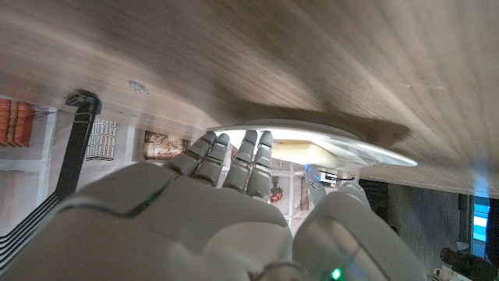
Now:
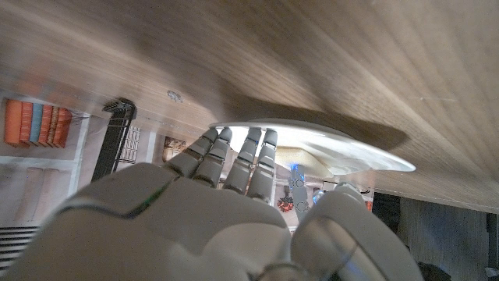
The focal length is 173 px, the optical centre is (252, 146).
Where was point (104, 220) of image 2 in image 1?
on the gripper
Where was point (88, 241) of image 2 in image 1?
on the gripper
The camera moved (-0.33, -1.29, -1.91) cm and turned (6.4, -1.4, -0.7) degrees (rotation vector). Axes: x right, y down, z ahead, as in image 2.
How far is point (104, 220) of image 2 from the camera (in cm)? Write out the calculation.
Match in image 1: it moves with the camera, so can't triangulate
Estimated depth ≈ 5.1 cm
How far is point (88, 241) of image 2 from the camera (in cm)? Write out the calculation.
Match in image 1: it moves with the camera, so can't triangulate
Estimated depth ≈ 4.7 cm
